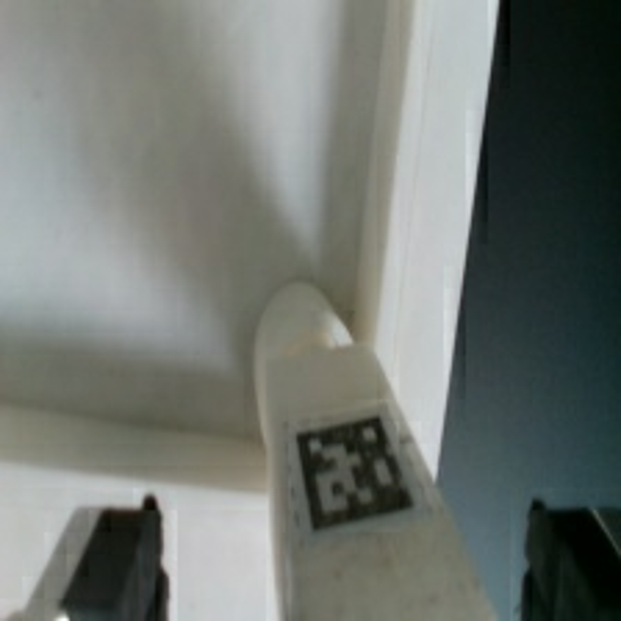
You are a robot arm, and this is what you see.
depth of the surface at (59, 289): 5.4 inches
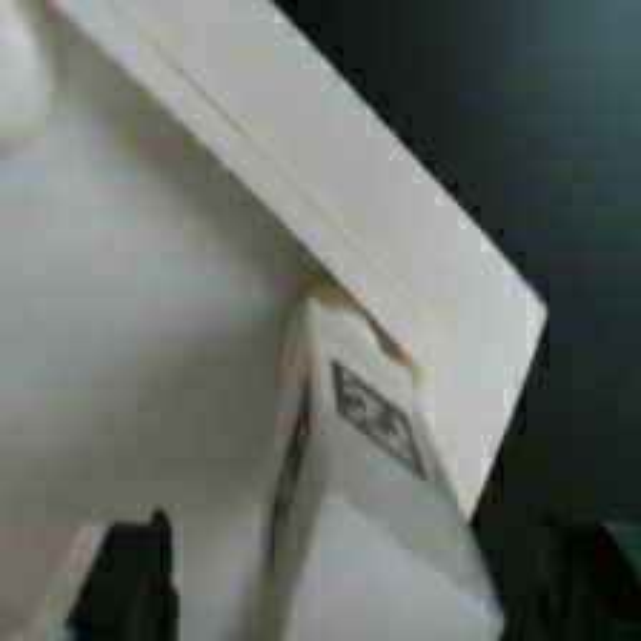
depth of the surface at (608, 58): 6.0 inches
